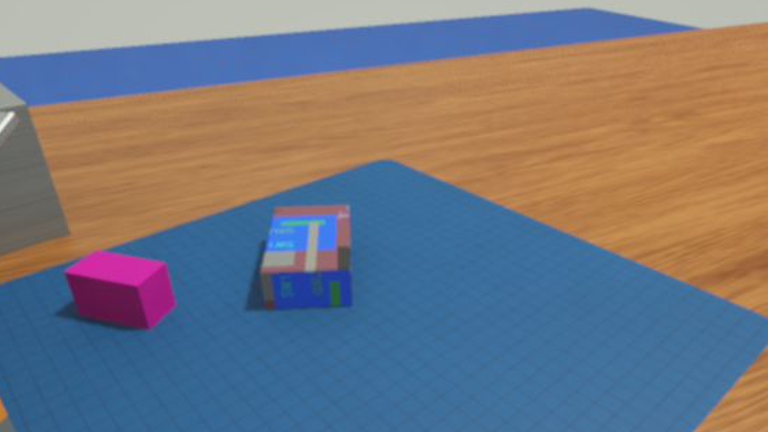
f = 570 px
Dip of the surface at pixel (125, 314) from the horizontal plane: 90 deg
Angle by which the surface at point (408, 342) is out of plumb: 90 deg
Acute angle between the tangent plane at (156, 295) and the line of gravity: 0 deg
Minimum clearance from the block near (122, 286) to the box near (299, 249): 4.2 cm
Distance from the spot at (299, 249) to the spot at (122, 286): 7.7 cm
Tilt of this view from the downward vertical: 63 deg
